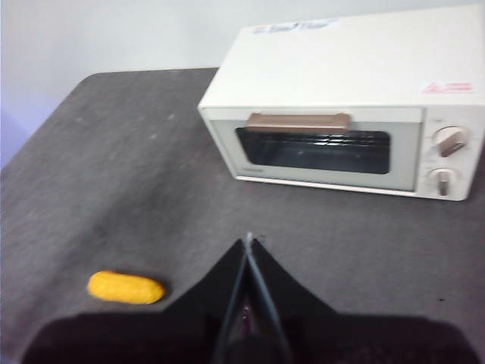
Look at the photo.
Operator: where's the oven from the tool tip, lateral vertical and depth
Robot: 11.8 cm right, then 1.1 cm up, then 30.4 cm forward.
